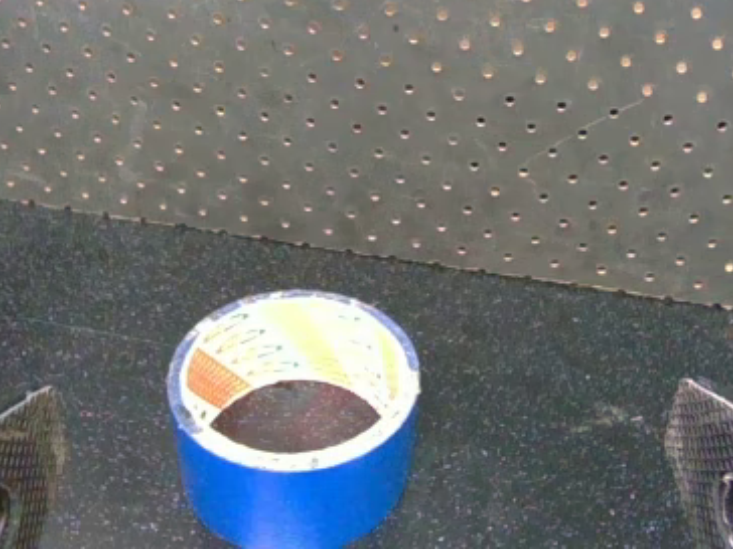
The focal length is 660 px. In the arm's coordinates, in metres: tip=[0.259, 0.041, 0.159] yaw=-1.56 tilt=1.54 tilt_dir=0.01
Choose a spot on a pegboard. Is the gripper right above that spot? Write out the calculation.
Pegboard: at (534, 65)
Going straight down, the gripper lands: below the image
Offset right in the image ≈ 0.079 m
Offset up in the image ≈ 0.239 m
Image right, in the arm's axes = (cos(yaw), sin(yaw)) = (cos(-1.56), sin(-1.56)) = (0.011, -1.000)
Image up, in the arm's axes = (-sin(yaw), cos(yaw)) = (1.000, 0.011)
Move = offset right · image right + offset up · image up = 0.079 · (0.011, -1.000) + 0.239 · (1.000, 0.011) = (0.240, -0.076) m
Goal = tip + move = (0.259, 0.041) + (0.240, -0.076) = (0.499, -0.035) m
Distance to move = √(0.240² + (-0.076)²) = 0.252 m
Lined up (within 0.02 m)? 0.252 ≥ 0.02, so no
